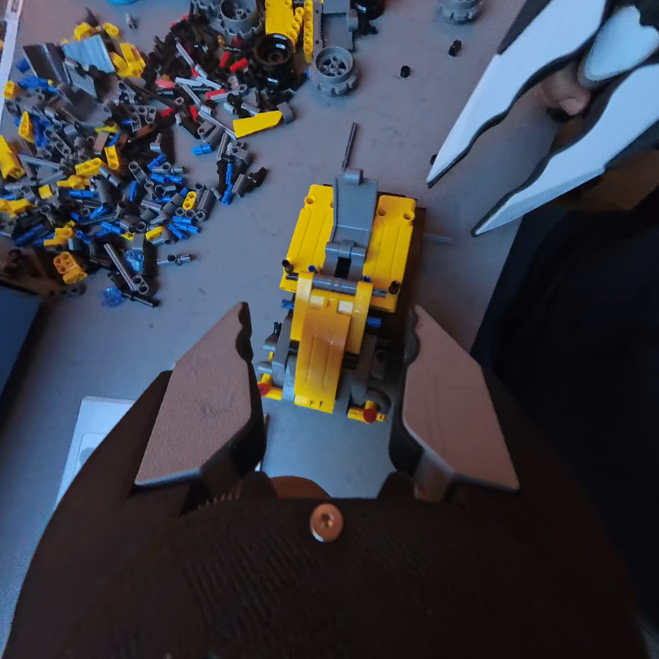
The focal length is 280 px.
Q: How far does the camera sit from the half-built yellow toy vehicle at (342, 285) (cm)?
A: ~14.6 cm
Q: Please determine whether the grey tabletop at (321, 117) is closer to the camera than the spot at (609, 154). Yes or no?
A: no
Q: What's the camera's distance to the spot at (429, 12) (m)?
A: ~0.242 m
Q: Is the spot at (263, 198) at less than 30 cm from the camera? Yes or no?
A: yes
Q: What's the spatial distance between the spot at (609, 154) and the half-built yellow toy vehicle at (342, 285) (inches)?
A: ~5.9 in
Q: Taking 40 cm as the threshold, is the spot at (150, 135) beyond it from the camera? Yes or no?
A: no
